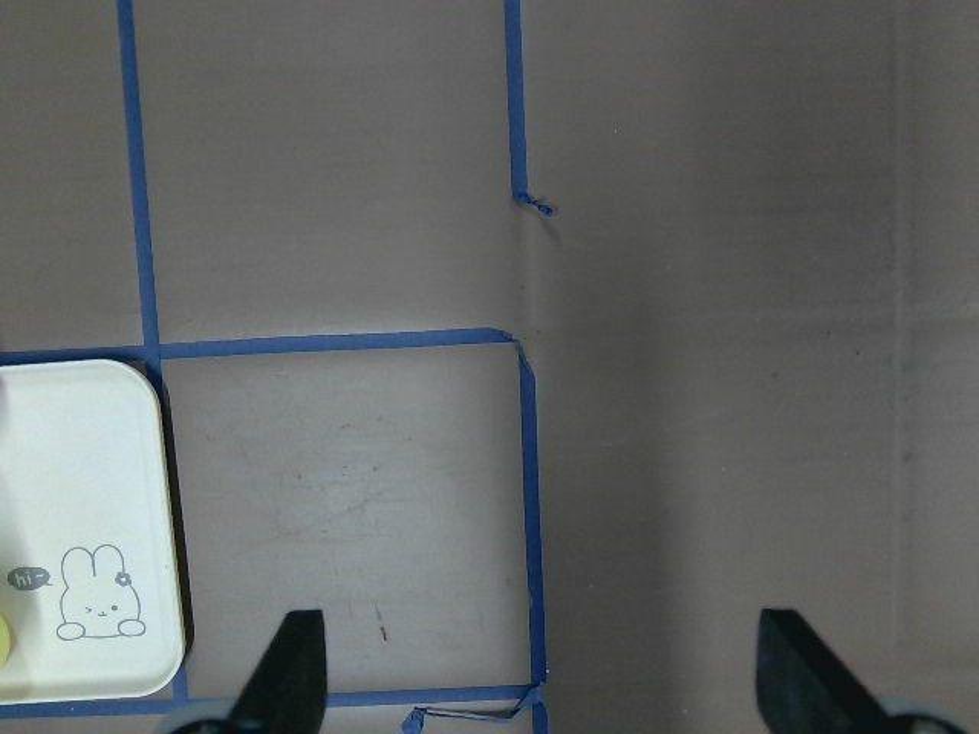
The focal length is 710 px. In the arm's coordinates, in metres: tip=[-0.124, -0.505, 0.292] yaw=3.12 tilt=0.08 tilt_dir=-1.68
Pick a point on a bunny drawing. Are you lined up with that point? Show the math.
Bunny drawing: pixel (95, 595)
Going straight down, the gripper lands at: (513, 443)
Gap right in the image: about -0.278 m
Gap up in the image: about -0.095 m
Image right, in the arm's axes = (cos(yaw), sin(yaw)) = (cos(3.12), sin(3.12)) = (-1.000, 0.022)
Image up, in the arm's axes = (-sin(yaw), cos(yaw)) = (-0.022, -1.000)
Move = gap right * image right + gap up * image up = -0.278 * (-1.000, 0.022) + (-0.095) * (-0.022, -1.000) = (0.280, 0.089) m
Goal = tip + move = (-0.124, -0.505) + (0.280, 0.089) = (0.156, -0.416) m
Length of the move = sqrt(0.280^2 + 0.089^2) = 0.294 m
Lined up (within 0.02 m)? 0.294 >= 0.02, so no
